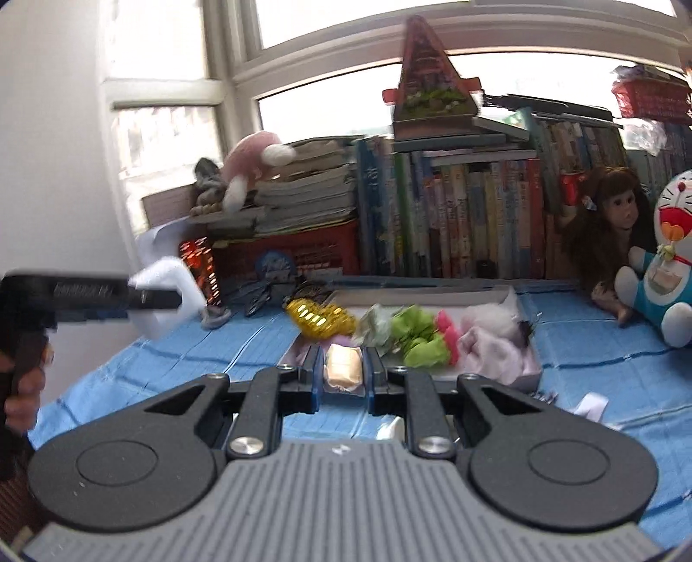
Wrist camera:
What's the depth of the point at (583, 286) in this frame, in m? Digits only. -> 0.445
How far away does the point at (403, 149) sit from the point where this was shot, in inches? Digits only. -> 22.3
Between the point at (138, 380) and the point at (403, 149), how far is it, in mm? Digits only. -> 616
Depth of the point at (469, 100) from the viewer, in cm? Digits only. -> 54.3
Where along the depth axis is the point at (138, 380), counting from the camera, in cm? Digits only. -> 42.2
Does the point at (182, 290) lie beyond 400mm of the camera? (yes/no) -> no
